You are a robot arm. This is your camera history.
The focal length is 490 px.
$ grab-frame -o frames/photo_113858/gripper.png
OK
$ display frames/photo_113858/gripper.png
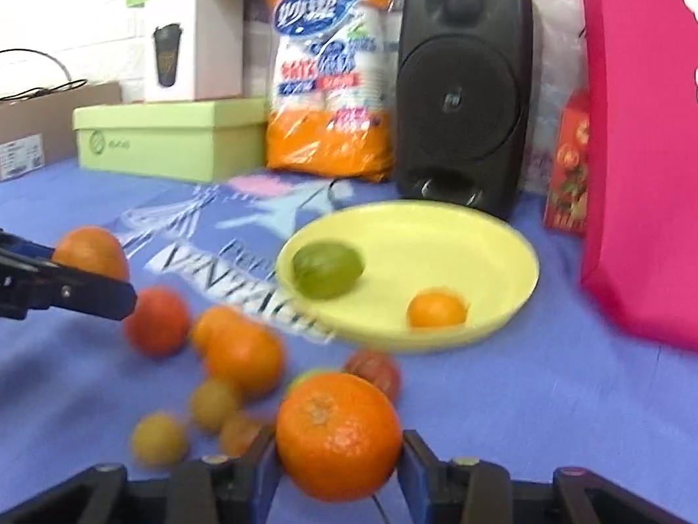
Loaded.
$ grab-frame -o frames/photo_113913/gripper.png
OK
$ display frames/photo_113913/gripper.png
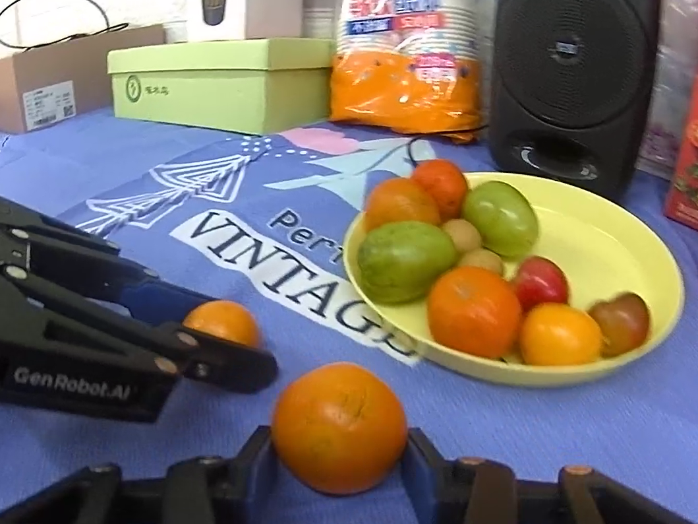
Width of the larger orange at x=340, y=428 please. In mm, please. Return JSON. {"result_mm": 35}
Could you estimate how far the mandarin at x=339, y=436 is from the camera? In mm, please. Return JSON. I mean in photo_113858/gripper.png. {"result_mm": 120}
